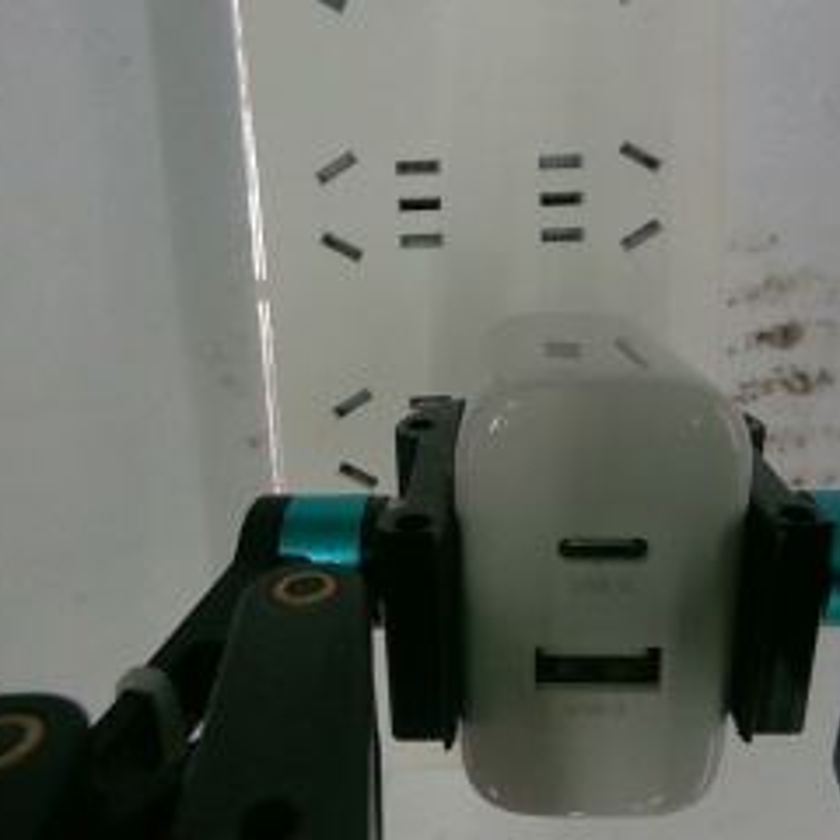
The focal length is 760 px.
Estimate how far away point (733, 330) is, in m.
0.17
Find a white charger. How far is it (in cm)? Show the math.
Location: (603, 446)
Edges: (463, 565), (736, 565)
Apparent size = 736 − 463 = 273 px
Physical size ≈ 2.9 cm
Depth = focal length × physical size / apparent size = 760 × 2.9 / 273 = 8.1 cm
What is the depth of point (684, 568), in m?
0.08
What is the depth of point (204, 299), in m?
0.17
